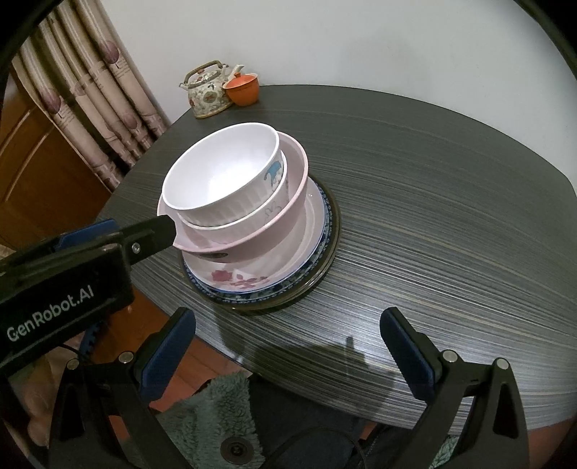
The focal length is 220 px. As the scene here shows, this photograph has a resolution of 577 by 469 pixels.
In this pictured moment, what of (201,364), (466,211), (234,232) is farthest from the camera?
(201,364)

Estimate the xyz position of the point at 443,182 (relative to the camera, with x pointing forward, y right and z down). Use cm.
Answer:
(23.7, 21.0, -8.5)

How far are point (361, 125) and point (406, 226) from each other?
20.6 centimetres

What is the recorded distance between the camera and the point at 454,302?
6.77 inches

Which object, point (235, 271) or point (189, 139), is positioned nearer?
point (235, 271)

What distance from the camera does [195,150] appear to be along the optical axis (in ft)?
0.633

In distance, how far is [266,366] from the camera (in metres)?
0.190

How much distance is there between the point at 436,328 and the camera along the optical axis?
0.165 m

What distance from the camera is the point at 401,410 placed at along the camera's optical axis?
14.0cm

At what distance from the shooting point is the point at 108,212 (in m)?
0.389

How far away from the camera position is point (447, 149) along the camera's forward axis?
0.262 metres

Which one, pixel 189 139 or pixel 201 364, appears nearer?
pixel 189 139

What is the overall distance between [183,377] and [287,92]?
1005 mm

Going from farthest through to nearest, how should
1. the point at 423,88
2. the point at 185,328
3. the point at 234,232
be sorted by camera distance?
the point at 423,88 > the point at 234,232 > the point at 185,328

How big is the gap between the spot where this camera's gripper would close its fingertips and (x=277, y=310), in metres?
0.089

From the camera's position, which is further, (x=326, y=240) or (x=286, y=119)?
(x=286, y=119)

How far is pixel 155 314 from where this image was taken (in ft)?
2.884

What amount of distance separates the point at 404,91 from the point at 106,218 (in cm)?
71.3

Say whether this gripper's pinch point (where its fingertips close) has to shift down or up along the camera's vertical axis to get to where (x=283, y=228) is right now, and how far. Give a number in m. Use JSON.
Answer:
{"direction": "up", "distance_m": 0.049}

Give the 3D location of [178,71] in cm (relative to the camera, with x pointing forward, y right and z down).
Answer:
(51.4, -36.3, -58.8)

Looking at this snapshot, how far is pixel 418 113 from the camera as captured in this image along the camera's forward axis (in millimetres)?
317

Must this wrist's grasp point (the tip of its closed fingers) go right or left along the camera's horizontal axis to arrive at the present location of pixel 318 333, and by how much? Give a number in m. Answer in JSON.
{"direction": "right", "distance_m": 0.029}

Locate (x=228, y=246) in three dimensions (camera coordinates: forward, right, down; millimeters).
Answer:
(144, -37, 0)

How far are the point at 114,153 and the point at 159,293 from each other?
2.601 feet

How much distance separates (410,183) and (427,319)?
0.169 metres

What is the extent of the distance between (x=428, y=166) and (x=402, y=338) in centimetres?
27.7

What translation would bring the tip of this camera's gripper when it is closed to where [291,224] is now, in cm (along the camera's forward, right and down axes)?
(3.5, 0.3, -5.2)
